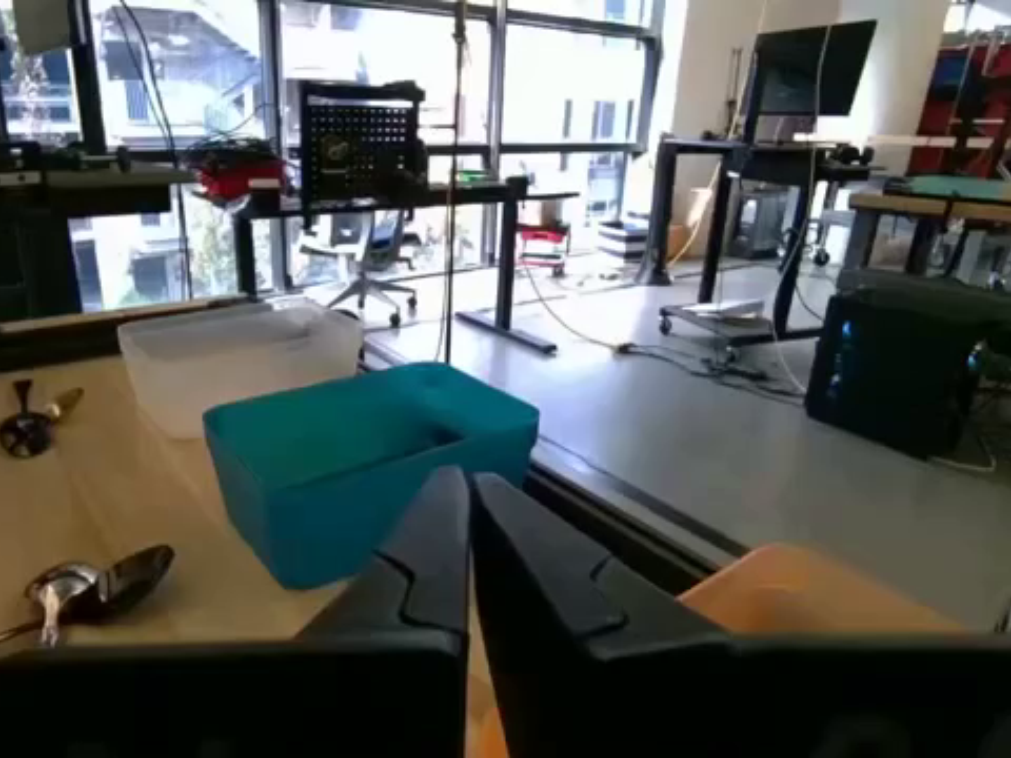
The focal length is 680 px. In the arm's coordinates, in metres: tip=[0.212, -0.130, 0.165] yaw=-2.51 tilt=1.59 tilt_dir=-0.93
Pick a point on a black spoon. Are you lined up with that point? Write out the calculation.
Black spoon: at (116, 588)
Spot straight below the gripper: below the image
Error right in the image ≈ -0.158 m
Error up in the image ≈ 0.192 m
Image right, in the arm's axes = (cos(yaw), sin(yaw)) = (cos(-2.51), sin(-2.51)) = (-0.807, -0.590)
Image up, in the arm's axes = (-sin(yaw), cos(yaw)) = (0.590, -0.807)
Move = error right × image right + error up × image up = -0.158 × (-0.807, -0.590) + 0.192 × (0.590, -0.807) = (0.241, -0.062) m
Goal = tip + move = (0.212, -0.130) + (0.241, -0.062) = (0.453, -0.192) m
Distance to move = √(0.241² + (-0.062)²) = 0.249 m
Lined up (within 0.02 m)? 0.249 ≥ 0.02, so no
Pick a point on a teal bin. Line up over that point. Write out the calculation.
Teal bin: at (327, 451)
Spot straight below the gripper: below the image
Error right in the image ≈ -0.068 m
Error up in the image ≈ 0.337 m
Image right, in the arm's axes = (cos(yaw), sin(yaw)) = (cos(-2.51), sin(-2.51)) = (-0.807, -0.590)
Image up, in the arm's axes = (-sin(yaw), cos(yaw)) = (0.590, -0.807)
Move = error right × image right + error up × image up = -0.068 × (-0.807, -0.590) + 0.337 × (0.590, -0.807) = (0.254, -0.232) m
Goal = tip + move = (0.212, -0.130) + (0.254, -0.232) = (0.466, -0.362) m
Distance to move = √(0.254² + (-0.232)²) = 0.344 m
Lined up to begin with (within 0.02 m)? 0.344 ≥ 0.02, so no
